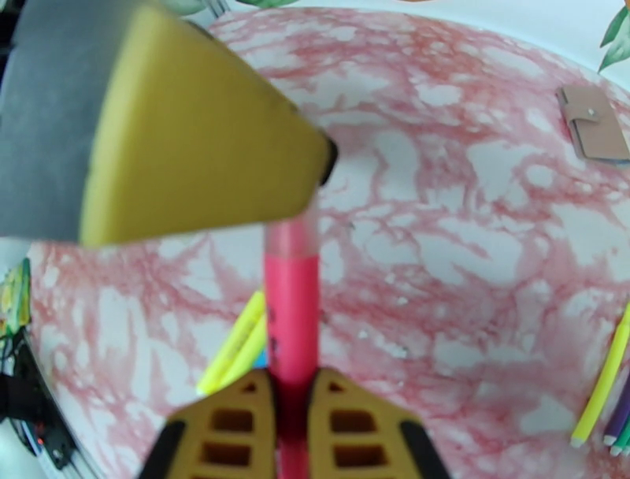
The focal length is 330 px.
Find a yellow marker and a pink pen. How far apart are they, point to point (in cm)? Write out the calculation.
Yellow marker: at (252, 313), depth: about 24.1 cm
Pink pen: at (291, 240), depth: about 7.9 cm
Offset in the image plane: about 7.0 cm
Depth offset = 24.1 - 7.9 = 16.2 cm
Distance = sqrt(offset in the image plane^2 + depth offset^2) = sqrt(7.0^2 + 16.2^2) = 17.6 cm
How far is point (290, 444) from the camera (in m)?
0.084
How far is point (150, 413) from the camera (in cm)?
23.6
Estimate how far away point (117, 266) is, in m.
0.327
